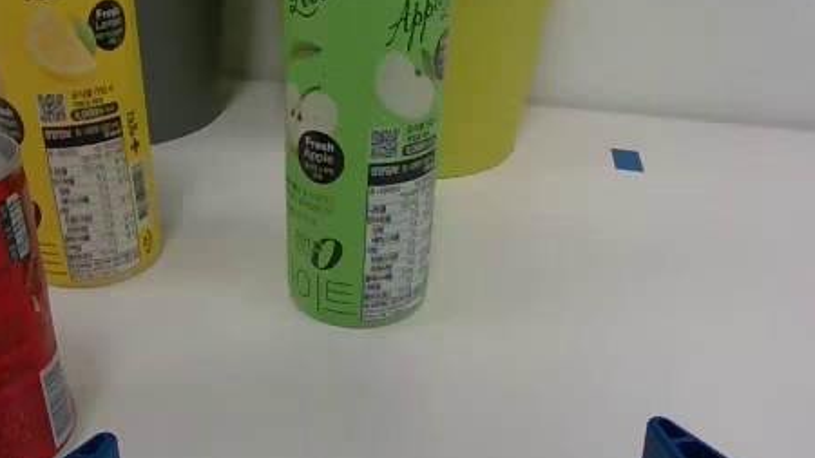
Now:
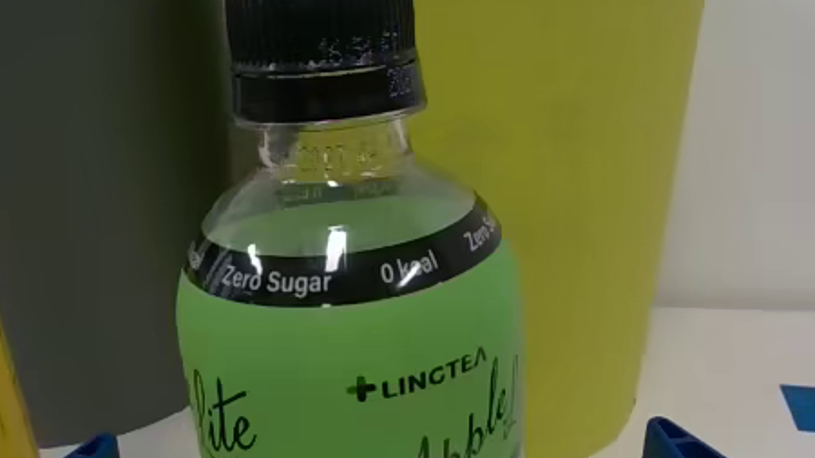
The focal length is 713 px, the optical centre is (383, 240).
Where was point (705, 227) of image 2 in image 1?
[577, 43]
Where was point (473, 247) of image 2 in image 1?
out of view
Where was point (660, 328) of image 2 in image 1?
[537, 115]
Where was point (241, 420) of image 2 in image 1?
out of view
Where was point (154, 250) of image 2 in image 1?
[174, 2]
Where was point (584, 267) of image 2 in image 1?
[486, 24]
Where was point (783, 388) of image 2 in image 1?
[612, 149]
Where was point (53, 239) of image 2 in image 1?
out of view
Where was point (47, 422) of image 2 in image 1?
hidden
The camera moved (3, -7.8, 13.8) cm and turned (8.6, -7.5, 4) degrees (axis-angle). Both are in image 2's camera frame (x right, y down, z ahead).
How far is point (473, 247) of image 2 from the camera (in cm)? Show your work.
Match in image 1: out of view, so can't triangulate
Estimated depth ≈ 11.3 cm
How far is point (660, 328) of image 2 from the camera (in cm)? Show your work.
Match in image 1: (537, 115)
Lens distortion: small
Corrected for the turn = (537, 115) rotated by (-8.6, 7.5, -4) degrees = (629, 207)
Shift in y = 207 - 328 = -121 px
Pixels from centre = 207 - 240 = -33 px
Depth = (focal length × move down - pixels from centre × move ahead) / shift = (713 × (-7.8) - (-33) × 13.8) / (-121) = (-5561.4 - (-455.4)) / (-121) = -5106 / (-121) = 42.2 cm
